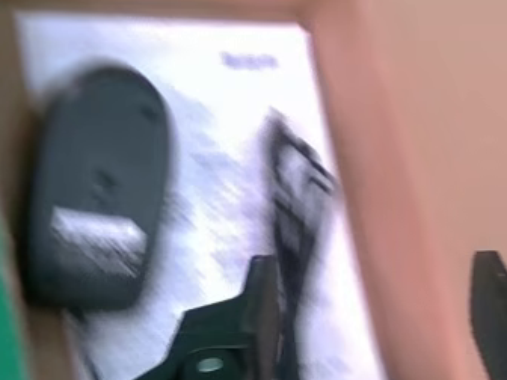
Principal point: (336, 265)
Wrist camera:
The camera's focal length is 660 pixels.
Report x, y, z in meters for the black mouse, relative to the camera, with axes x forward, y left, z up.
(0.279, 0.101, 0.035)
